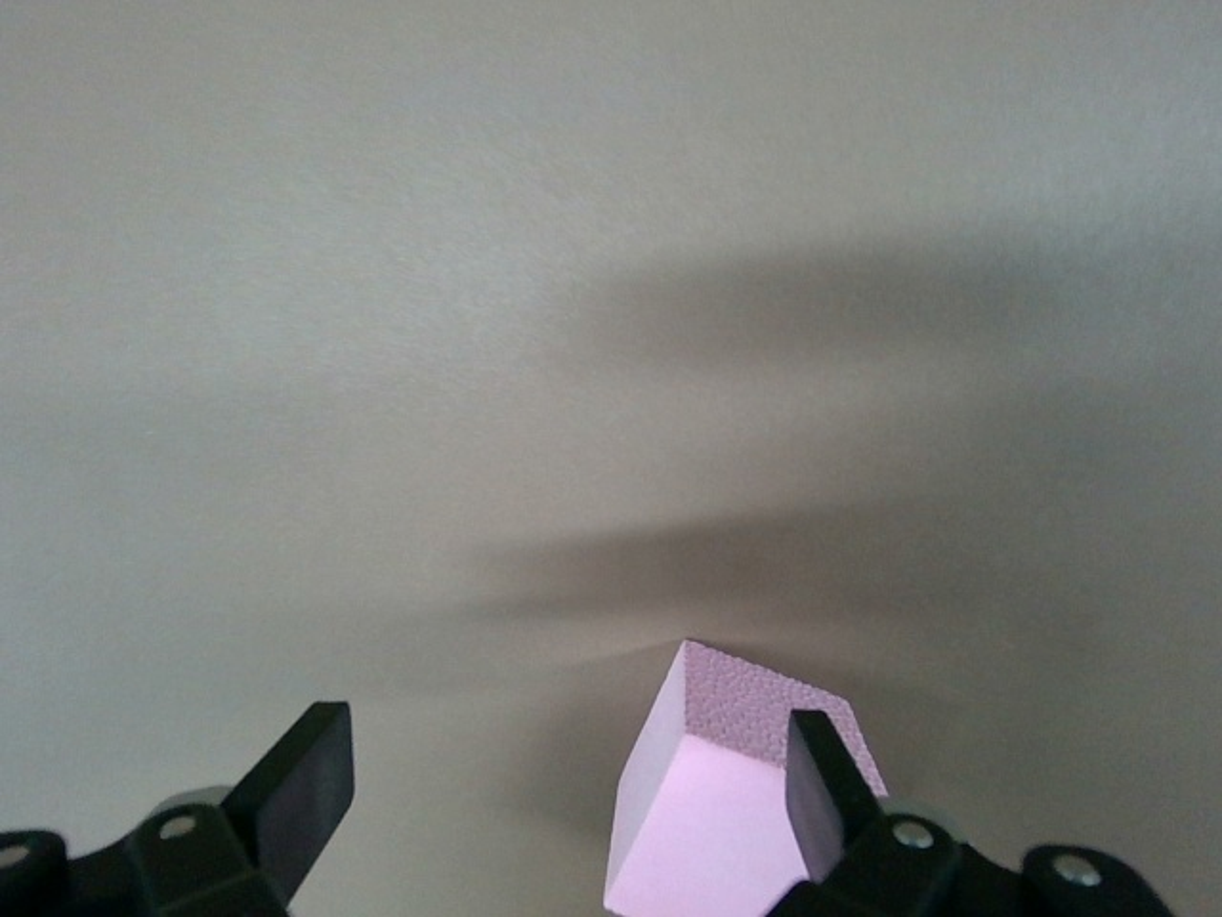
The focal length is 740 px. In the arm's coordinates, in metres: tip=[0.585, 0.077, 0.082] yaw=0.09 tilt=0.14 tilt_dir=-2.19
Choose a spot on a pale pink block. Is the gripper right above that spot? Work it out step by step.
Pale pink block: pixel (701, 835)
Spot straight below the gripper: (609, 601)
Error right in the picture ≈ 0.029 m
Error up in the picture ≈ -0.046 m
Picture right, in the arm's axes = (cos(yaw), sin(yaw)) = (cos(0.09), sin(0.09)) = (0.996, 0.090)
Picture up, in the arm's axes = (-sin(yaw), cos(yaw)) = (-0.090, 0.996)
Move = error right * picture right + error up * picture up = 0.029 * (0.996, 0.090) + (-0.046) * (-0.090, 0.996) = (0.033, -0.043) m
Target = tip + move = (0.585, 0.077) + (0.033, -0.043) = (0.618, 0.034) m
Distance to move = sqrt(0.033^2 + (-0.043)^2) = 0.054 m
Lined up (within 0.02 m)? 0.054 >= 0.02, so no
